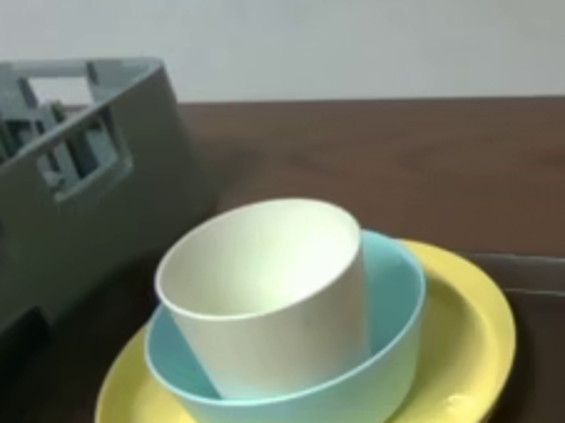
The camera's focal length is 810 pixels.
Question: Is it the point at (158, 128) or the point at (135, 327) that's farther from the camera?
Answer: point at (158, 128)

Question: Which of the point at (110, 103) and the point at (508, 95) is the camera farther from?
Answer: point at (508, 95)

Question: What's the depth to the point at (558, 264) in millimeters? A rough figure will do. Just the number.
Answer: 385

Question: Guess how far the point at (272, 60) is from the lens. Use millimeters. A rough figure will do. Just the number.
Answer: 686

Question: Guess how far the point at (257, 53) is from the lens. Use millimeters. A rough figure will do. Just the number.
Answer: 688

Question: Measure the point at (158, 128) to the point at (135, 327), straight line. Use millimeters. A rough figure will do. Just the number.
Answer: 132

